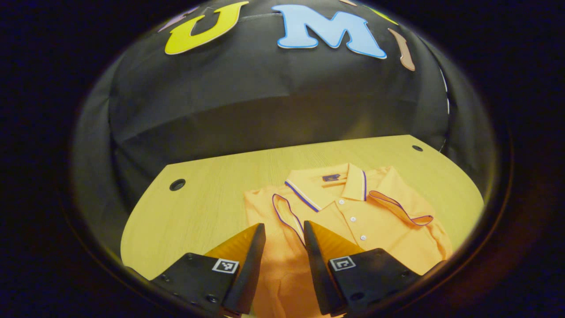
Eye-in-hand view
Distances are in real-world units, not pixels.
spatial distance the point at (x=356, y=131) to the point at (x=373, y=122) - 8.9 cm
depth at the point at (x=285, y=262) - 13.9 cm
the point at (x=356, y=131) rearward offset from the point at (x=268, y=224) - 25.7 cm
more distant: the point at (x=231, y=123) or the point at (x=319, y=138) - the point at (x=319, y=138)
point-to-point distance the point at (x=231, y=123)–the point at (x=285, y=262) - 42.1 cm
